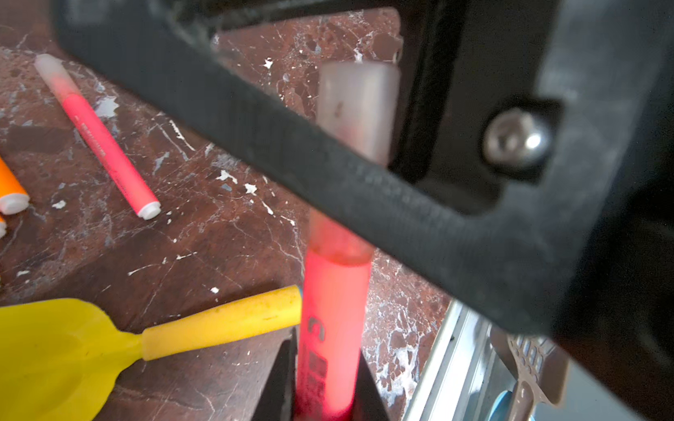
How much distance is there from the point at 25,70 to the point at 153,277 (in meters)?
0.17

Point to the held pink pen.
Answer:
[331, 329]

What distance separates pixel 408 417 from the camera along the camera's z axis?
0.790 ft

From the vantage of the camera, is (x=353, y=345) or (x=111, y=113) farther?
(x=111, y=113)

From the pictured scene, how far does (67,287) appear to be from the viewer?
0.530 ft

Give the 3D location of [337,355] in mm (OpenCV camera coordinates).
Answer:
(0, 32, 67)

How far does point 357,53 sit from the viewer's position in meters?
0.36

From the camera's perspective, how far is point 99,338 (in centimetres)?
15.7

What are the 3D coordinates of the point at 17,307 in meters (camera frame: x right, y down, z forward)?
(-0.169, 0.048, 0.136)

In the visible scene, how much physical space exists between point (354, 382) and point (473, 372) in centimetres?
27.2

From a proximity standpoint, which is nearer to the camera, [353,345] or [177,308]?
[353,345]

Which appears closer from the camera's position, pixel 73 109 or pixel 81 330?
pixel 81 330

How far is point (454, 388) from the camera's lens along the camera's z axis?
272 millimetres

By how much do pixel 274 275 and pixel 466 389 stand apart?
0.703ft

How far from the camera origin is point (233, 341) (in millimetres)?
195

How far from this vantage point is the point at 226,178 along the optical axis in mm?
230

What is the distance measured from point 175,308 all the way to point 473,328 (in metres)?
0.29

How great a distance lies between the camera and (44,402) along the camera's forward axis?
0.14 meters
